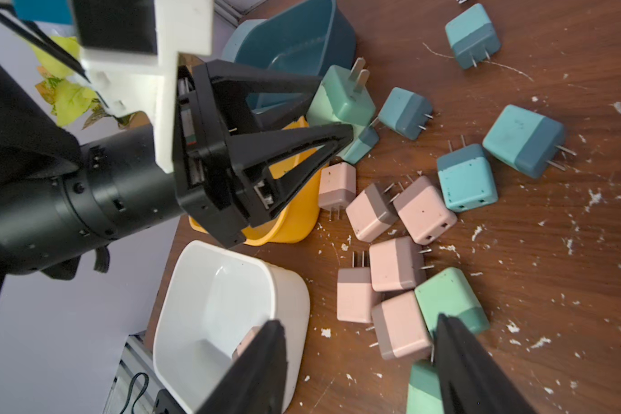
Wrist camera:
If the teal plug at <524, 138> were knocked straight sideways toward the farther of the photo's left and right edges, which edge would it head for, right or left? left
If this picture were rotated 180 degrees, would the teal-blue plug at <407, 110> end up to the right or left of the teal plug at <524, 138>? right
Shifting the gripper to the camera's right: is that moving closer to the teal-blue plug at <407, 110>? yes
